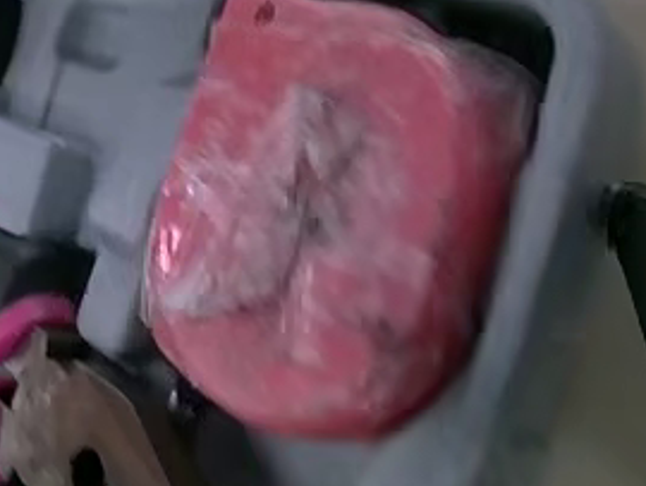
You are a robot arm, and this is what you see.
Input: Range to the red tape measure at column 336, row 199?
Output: 11.2 cm.
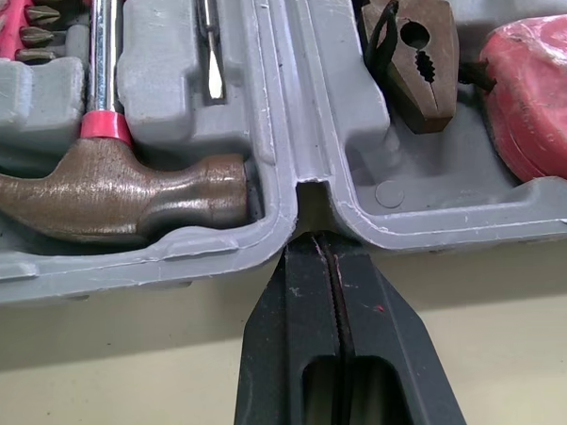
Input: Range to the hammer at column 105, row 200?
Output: 8.5 cm.
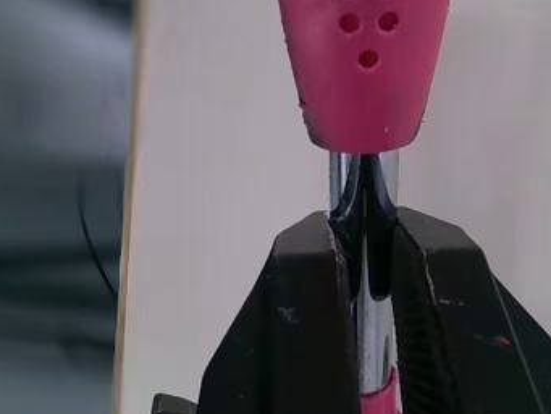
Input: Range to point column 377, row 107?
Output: 8.0 cm.
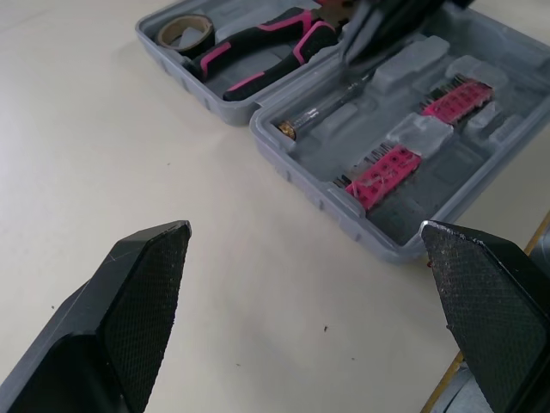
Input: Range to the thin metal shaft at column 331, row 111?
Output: 21.3 cm.
